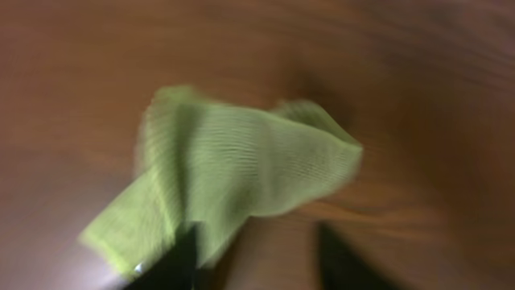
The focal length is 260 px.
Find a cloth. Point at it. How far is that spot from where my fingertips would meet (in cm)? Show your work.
Where the fingertips would meet: pixel (254, 239), depth ≈ 9.5 cm
Cloth: pixel (238, 162), depth ≈ 27.2 cm
Forward = object depth - fingertip depth = 27.2 - 9.5 = 17.7 cm
Right of the fingertips ≈ -1.7 cm
Down from the fingertips ≈ -1.6 cm
Distance = sqrt(forward^2 + right^2 + down^2) = sqrt(17.7^2 + (-1.7)^2 + (-1.6)^2) = 17.9 cm
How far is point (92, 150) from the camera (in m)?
0.275
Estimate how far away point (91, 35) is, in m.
0.291
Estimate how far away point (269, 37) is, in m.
0.298
